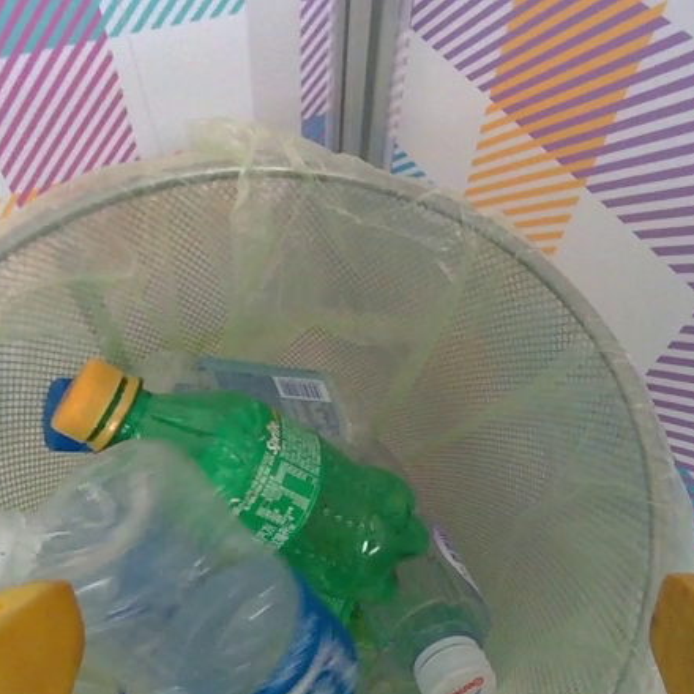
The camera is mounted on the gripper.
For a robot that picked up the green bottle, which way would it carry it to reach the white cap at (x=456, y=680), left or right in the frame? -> right
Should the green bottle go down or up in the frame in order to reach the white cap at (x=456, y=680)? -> down
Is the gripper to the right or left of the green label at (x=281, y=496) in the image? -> right
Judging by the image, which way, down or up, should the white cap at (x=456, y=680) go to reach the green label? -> up
